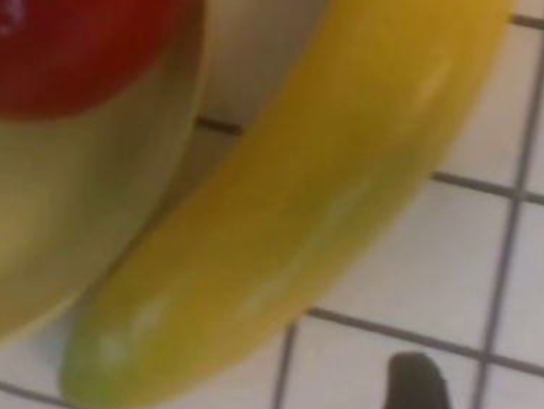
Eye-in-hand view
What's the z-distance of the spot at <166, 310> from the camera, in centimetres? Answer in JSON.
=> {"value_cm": 21.0}
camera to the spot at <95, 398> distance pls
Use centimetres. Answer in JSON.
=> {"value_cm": 22.4}
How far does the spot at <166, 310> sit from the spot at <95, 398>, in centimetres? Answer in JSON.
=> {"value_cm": 3.4}
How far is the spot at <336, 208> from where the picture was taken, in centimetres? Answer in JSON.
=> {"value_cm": 20.1}
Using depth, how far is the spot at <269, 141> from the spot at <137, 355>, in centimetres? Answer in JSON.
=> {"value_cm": 6.1}
